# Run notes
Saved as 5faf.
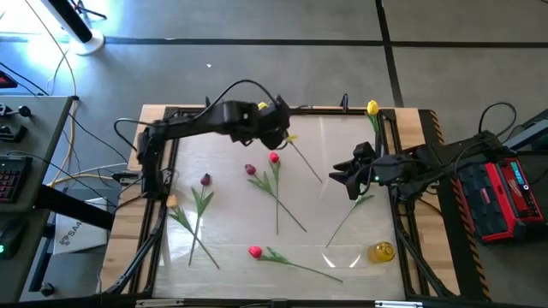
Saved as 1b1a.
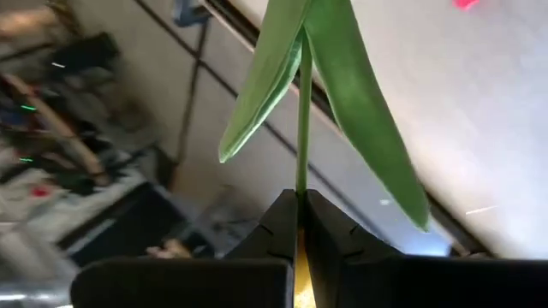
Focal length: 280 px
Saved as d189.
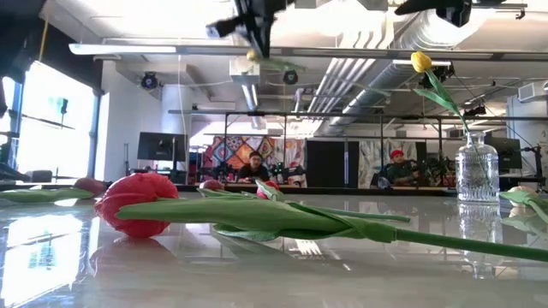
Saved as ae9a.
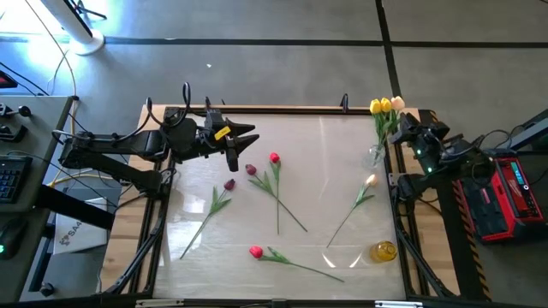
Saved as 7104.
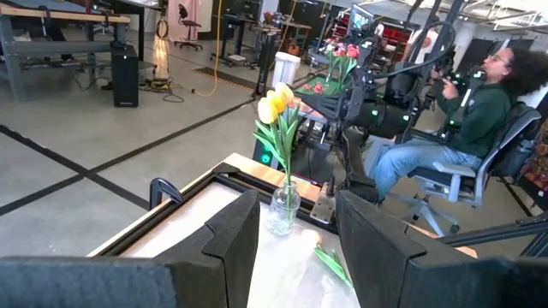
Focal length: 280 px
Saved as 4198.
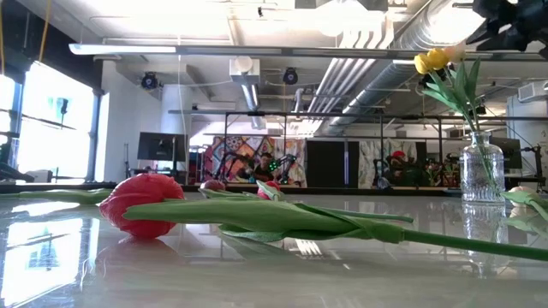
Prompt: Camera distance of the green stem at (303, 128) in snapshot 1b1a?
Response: 0.10 metres

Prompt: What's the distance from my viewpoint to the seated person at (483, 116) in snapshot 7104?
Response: 1.61 metres

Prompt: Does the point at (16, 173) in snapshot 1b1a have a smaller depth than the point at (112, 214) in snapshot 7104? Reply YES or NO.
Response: NO

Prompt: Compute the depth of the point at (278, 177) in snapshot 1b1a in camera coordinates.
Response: 2.38 metres

